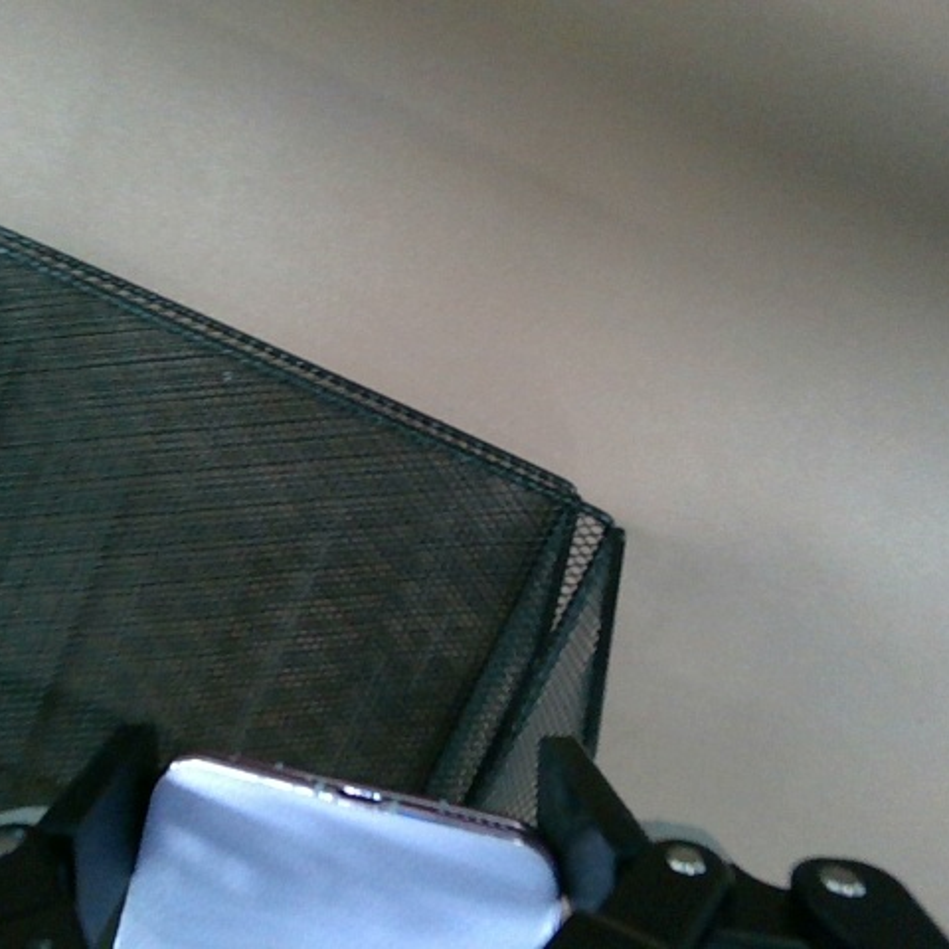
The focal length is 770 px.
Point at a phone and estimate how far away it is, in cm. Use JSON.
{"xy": [259, 859], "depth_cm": 12.2}
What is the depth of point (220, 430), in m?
0.280
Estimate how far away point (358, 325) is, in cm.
27.8
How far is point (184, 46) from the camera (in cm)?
26.4
